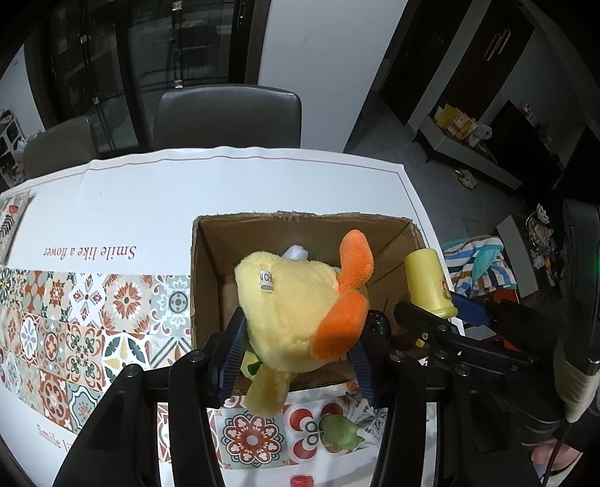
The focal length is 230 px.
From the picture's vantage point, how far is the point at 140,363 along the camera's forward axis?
0.190m

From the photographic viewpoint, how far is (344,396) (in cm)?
23.6

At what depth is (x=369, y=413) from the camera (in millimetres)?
231

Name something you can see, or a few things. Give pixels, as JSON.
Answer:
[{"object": "yellow plush duck", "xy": [292, 307]}, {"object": "cup", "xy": [428, 284]}, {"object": "patterned tile mat", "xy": [74, 318]}, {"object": "open cardboard box", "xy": [300, 220]}]

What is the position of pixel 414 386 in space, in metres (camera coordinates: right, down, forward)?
(0.035, 0.040, 0.053)

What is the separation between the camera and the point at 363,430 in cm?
21.7

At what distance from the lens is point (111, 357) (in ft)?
0.539

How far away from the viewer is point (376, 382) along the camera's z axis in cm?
6.3

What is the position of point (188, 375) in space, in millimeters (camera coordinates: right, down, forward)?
(-34, 40, 60)

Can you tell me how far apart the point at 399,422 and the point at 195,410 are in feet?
0.175

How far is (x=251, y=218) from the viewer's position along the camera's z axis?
0.612ft

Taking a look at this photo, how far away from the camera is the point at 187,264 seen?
0.812 ft

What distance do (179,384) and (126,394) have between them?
0.019 m

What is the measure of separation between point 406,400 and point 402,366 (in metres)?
0.017
